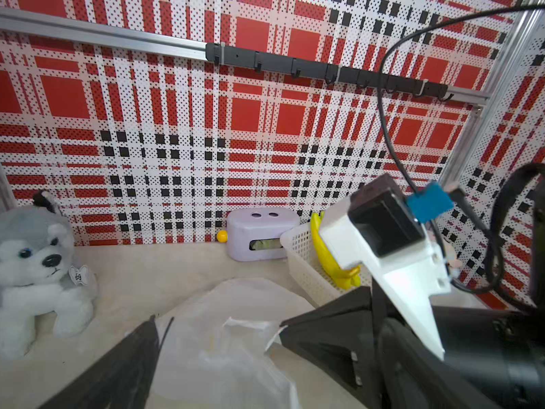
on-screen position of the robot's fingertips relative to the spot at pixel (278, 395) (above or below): above
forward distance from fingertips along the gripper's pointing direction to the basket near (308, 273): 32.1cm
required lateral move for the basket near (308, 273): right
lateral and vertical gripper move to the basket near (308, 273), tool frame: right 9.0cm; down 26.9cm
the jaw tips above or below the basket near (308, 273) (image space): below
